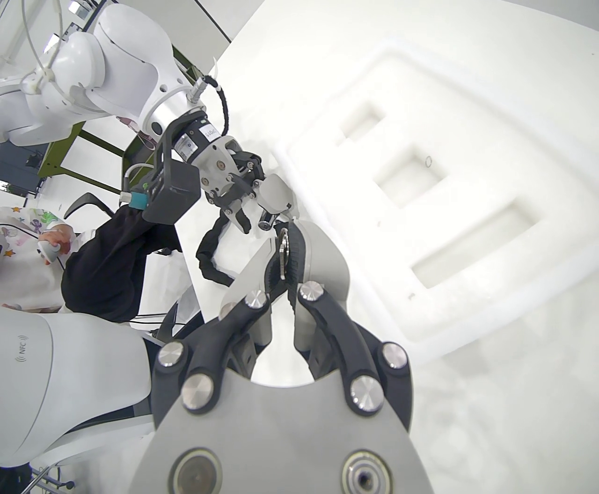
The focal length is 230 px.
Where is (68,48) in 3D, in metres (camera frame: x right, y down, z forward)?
(-0.225, -0.194, 0.200)

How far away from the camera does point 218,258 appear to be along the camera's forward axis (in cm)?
39.6

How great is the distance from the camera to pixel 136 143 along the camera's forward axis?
1.134m

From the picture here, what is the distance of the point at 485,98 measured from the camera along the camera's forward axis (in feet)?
0.618

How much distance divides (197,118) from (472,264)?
0.312 meters

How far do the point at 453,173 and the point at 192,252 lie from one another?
0.430 metres

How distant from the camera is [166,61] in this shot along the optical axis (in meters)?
0.233

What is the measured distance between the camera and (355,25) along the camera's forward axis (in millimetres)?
339

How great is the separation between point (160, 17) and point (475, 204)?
6.620ft

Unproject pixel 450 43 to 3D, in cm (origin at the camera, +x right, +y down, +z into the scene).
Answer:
(19.5, -23.9, 24.6)

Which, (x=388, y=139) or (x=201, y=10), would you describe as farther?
(x=201, y=10)

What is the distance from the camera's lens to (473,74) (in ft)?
0.740

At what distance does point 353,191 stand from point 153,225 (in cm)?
64.3

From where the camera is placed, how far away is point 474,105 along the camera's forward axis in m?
0.193

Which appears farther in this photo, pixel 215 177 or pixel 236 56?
pixel 236 56

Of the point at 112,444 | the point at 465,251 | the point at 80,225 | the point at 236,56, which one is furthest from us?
the point at 80,225

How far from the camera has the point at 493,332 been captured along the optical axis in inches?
6.88

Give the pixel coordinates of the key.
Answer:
(283, 249)
